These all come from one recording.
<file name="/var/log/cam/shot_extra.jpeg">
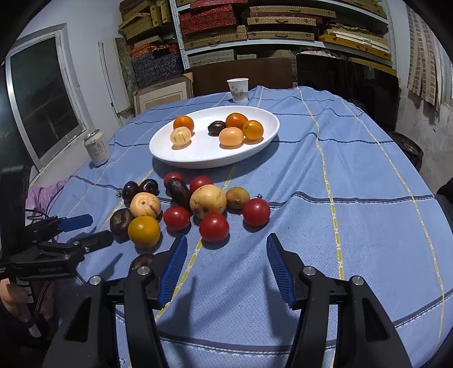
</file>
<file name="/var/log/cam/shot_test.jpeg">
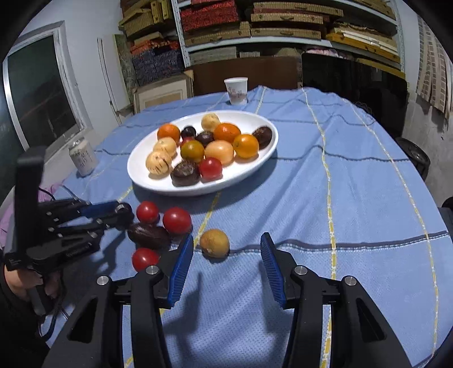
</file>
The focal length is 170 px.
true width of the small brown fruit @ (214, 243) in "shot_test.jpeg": 3 centimeters
